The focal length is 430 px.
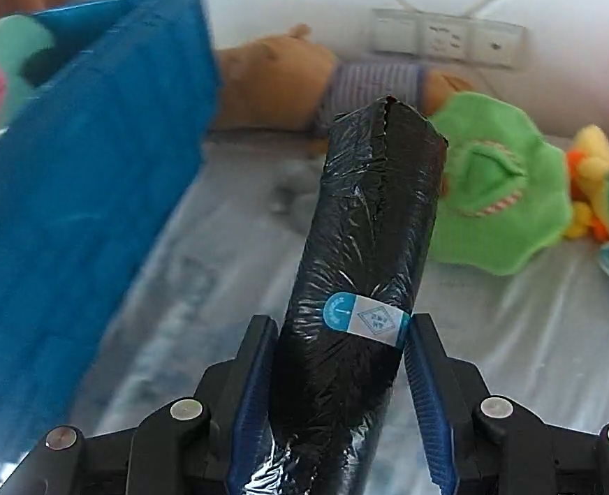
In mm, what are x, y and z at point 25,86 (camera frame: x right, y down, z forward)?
(-344, -185, 415)

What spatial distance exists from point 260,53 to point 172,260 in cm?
32.6

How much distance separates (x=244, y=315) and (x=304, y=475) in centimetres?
41.1

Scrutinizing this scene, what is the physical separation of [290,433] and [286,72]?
1.855 feet

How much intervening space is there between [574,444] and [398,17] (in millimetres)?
676

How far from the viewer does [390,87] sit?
0.571m

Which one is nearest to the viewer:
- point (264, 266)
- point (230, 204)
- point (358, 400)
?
point (358, 400)

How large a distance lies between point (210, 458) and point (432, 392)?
5.2 centimetres

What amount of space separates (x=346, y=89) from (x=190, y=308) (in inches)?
14.69

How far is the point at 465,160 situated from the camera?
1.494 feet

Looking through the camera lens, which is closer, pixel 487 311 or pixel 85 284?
pixel 85 284

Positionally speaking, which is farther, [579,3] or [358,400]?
[579,3]

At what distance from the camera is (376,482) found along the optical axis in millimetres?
375

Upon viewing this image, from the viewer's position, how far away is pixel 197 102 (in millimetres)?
516

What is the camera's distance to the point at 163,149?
1.525 feet

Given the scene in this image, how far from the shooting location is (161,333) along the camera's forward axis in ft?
1.647

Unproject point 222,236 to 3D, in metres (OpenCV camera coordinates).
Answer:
(-0.112, -0.014, 0.583)

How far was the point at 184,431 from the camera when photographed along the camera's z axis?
0.248 feet

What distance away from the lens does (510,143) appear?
0.446 metres

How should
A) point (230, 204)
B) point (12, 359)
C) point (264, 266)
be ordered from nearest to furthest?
point (12, 359) < point (264, 266) < point (230, 204)

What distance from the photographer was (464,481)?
65 millimetres

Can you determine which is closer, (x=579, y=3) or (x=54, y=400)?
(x=54, y=400)

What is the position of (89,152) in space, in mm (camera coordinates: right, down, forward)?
(-201, -84, 357)
